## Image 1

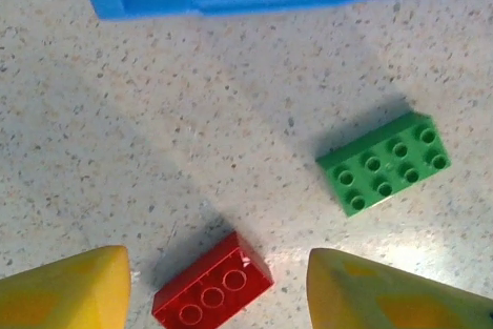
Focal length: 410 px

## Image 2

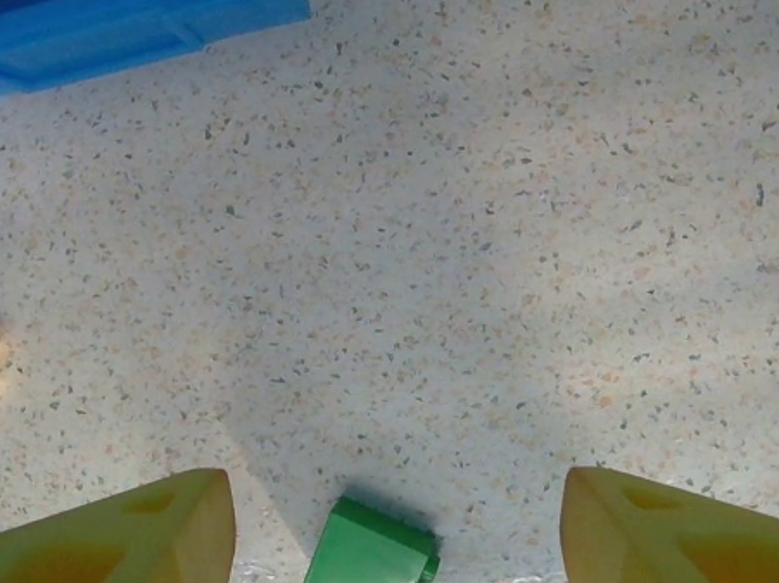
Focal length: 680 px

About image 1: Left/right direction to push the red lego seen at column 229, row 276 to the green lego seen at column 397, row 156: right.
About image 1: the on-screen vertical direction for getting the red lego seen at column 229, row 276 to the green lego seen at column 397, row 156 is up
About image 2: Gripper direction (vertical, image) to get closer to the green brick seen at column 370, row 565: down.
